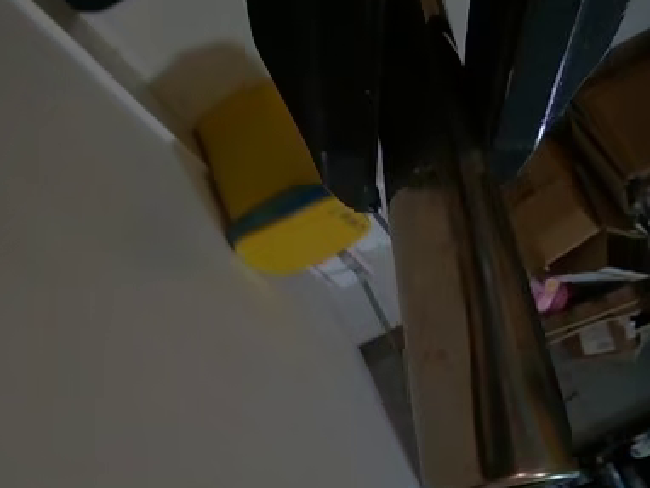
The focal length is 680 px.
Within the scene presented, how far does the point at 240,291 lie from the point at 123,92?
299 millimetres

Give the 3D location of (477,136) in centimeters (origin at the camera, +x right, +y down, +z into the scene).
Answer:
(1.8, -1.3, 8.1)

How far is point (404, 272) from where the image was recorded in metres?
0.080

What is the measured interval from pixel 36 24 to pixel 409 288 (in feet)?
2.561

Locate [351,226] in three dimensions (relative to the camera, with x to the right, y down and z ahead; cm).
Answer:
(4.1, -2.6, 105.7)

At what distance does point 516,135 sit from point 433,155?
0.011 m

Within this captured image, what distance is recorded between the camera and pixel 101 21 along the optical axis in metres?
0.879

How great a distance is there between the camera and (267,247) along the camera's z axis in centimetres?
101.9

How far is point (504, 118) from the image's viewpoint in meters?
0.079

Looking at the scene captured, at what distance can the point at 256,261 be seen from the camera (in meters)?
1.041

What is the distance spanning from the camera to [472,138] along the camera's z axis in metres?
0.080

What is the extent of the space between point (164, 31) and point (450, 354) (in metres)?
0.935

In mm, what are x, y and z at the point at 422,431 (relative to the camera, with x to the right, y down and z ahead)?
(10, 20, 71)

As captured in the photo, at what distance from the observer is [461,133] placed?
8.0 cm

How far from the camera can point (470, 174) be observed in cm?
7.7

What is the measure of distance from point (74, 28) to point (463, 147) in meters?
0.838

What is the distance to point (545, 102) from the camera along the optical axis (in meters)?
0.077
